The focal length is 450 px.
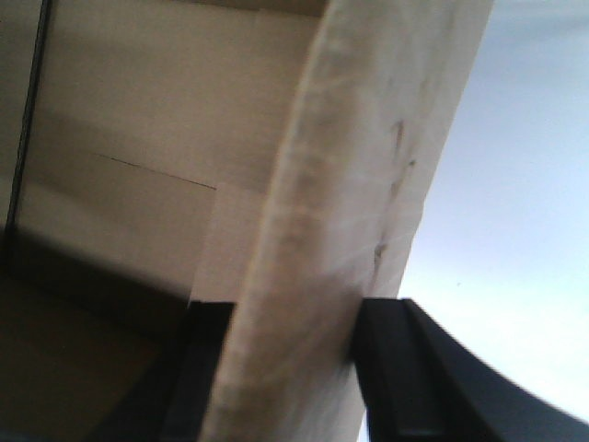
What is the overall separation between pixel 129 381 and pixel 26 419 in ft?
0.235

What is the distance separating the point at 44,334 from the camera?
32.8 cm

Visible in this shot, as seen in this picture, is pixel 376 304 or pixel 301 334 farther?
pixel 376 304

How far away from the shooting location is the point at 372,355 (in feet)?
0.286

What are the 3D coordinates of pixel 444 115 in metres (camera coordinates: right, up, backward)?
(0.077, 0.046, -0.233)

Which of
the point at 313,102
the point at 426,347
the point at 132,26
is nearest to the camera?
the point at 313,102

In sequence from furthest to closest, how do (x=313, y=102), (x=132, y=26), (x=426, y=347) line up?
(x=132, y=26) → (x=426, y=347) → (x=313, y=102)

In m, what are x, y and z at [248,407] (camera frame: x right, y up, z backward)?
(-0.006, -0.029, -0.065)

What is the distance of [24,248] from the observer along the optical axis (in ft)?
1.340

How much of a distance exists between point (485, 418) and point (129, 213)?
34.5 centimetres

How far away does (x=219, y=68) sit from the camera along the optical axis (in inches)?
13.26

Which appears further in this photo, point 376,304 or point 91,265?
point 91,265

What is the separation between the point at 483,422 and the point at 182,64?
1.100ft

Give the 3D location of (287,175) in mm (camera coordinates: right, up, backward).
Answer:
(-1, 4, -64)

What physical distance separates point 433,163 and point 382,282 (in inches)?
6.41

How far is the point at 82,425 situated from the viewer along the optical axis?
0.796 feet

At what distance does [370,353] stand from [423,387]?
13 mm

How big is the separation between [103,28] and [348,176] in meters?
0.370

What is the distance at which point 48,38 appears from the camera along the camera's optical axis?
39.2 centimetres

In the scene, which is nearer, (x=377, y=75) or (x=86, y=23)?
(x=377, y=75)

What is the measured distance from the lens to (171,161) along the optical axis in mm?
352

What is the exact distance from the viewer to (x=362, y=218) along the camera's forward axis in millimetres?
93

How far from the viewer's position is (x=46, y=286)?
1.306 feet
